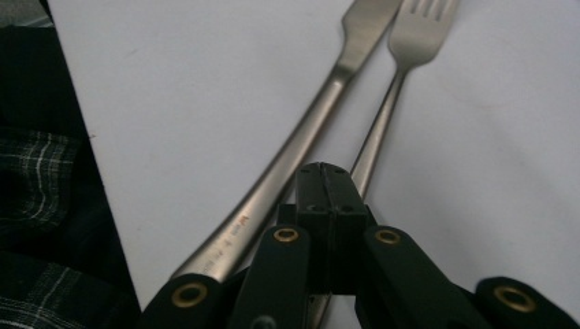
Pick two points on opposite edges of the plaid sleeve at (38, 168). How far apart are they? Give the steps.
Physical size: about 7.1 cm
Edges: (38, 132), (38, 233)
Apparent size = 233 - 132 = 101 px
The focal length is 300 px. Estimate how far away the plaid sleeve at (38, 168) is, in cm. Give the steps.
Depth = focal length * physical size / apparent size = 300 * 7.1 / 101 = 21.1 cm
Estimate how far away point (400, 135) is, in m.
0.122
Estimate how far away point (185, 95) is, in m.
0.136
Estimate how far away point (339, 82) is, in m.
0.126
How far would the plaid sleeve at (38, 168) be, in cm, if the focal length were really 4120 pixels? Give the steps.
Depth = focal length * physical size / apparent size = 4120 * 7.1 / 101 = 289.6 cm
